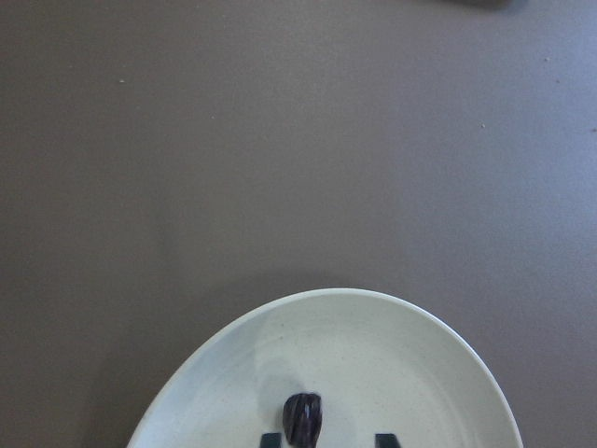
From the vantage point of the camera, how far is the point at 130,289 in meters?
0.21

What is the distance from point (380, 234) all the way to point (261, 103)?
0.10 metres

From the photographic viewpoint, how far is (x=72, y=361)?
194 millimetres

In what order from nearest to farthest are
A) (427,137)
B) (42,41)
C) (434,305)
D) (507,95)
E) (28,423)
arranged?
(28,423), (42,41), (434,305), (427,137), (507,95)

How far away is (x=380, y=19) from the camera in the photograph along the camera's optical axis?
0.28 metres

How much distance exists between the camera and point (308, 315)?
212 mm

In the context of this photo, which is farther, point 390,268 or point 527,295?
point 527,295

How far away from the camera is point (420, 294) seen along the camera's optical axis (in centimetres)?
25.2

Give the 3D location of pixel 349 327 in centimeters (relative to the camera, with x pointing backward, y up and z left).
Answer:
(-22.1, -5.1, -2.6)

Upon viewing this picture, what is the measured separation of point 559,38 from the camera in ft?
1.07

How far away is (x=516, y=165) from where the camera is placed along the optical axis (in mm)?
291

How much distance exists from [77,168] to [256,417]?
0.15 meters

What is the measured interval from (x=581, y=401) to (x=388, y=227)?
0.17 metres

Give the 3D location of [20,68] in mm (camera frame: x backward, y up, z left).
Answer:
(-211, 77, 136)

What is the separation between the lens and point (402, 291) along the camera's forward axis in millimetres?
249

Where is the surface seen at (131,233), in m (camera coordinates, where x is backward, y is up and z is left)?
(-0.212, -0.004, 0.082)

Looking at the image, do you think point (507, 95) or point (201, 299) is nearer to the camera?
point (201, 299)

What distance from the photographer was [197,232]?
22.1 cm

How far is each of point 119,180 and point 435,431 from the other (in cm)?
20.8

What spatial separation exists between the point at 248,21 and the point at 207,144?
81 millimetres

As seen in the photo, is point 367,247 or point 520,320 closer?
point 367,247

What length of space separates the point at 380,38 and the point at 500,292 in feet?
0.58

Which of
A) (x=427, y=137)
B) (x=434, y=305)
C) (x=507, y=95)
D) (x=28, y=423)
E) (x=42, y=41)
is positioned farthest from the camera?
(x=507, y=95)
